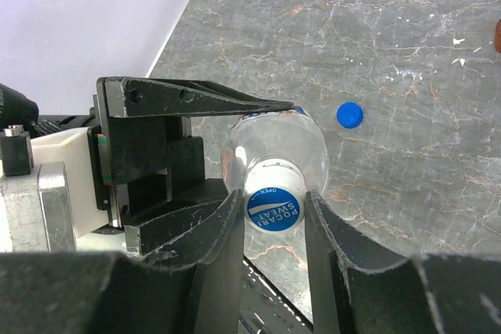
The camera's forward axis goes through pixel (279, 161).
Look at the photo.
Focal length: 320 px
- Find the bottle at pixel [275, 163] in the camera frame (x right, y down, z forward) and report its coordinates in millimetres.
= -2, 1, 157
